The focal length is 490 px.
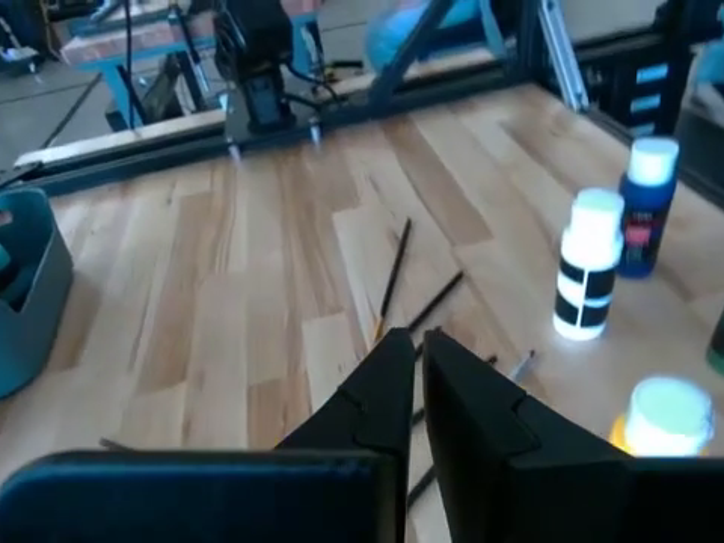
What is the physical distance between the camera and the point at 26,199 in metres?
0.464

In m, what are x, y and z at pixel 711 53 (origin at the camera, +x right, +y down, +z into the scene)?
(1.503, -0.938, 2.048)

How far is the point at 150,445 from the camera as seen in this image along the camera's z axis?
31.6 cm

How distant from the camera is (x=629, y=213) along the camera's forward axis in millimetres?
325

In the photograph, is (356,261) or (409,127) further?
(409,127)

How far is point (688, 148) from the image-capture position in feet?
6.339

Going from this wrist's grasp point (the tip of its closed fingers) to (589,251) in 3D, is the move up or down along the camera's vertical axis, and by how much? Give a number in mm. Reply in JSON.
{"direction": "up", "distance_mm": 32}

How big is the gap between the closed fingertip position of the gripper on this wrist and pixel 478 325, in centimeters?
24.8

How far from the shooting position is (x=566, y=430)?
63 mm

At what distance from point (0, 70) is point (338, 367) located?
6.124m

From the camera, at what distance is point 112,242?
52.7cm

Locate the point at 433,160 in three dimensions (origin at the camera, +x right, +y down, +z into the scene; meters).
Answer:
(0.080, -0.124, 0.545)

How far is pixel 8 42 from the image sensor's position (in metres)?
4.939

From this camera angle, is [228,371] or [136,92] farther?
[136,92]

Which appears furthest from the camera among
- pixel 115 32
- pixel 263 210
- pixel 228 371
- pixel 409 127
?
pixel 115 32

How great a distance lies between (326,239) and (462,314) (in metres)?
0.162

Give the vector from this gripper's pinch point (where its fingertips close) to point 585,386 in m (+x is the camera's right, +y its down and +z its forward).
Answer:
(0.124, 0.051, 0.184)

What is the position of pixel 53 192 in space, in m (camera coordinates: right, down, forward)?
(-0.400, -0.103, 0.639)

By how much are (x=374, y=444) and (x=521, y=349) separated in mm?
285

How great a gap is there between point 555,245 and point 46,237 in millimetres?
465

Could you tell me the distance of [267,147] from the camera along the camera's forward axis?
639 millimetres

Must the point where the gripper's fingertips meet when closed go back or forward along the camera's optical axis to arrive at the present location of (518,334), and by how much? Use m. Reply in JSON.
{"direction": "forward", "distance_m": 0.225}

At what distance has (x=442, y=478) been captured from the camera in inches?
3.37

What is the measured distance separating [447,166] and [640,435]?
1.302ft

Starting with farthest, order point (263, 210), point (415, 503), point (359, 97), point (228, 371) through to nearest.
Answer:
point (359, 97) > point (263, 210) > point (228, 371) > point (415, 503)

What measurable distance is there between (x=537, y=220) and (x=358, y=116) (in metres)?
0.319

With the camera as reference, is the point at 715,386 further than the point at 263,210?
No
